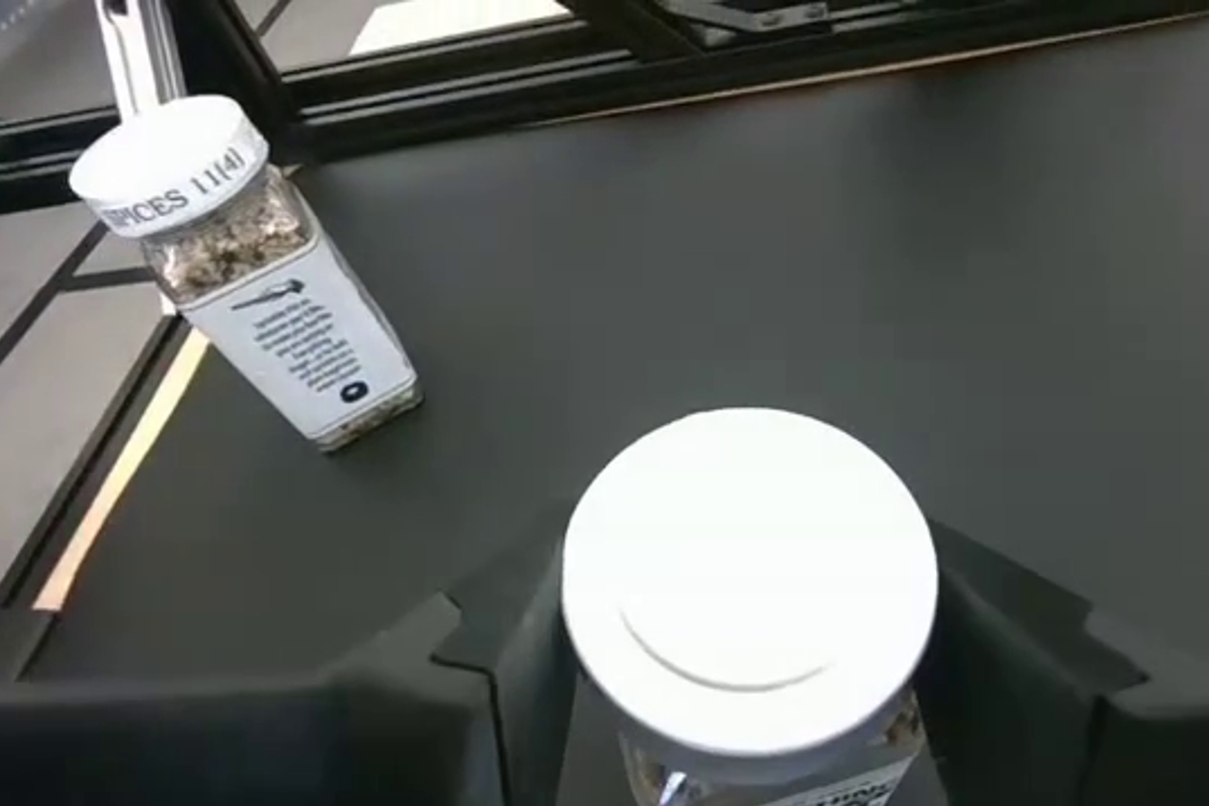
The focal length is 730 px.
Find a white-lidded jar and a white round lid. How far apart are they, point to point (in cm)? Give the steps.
White-lidded jar: pixel (174, 178), depth ≈ 18.3 cm
White round lid: pixel (750, 563), depth ≈ 8.3 cm
Gap across the image ≈ 15.5 cm
Depth gap = 18.3 - 8.3 = 10.0 cm
Distance = √(gap across the image² + depth gap²) = √(15.5² + 10.0²) = 18.4 cm
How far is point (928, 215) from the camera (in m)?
0.27
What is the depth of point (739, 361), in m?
0.24
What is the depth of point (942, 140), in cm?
29.6
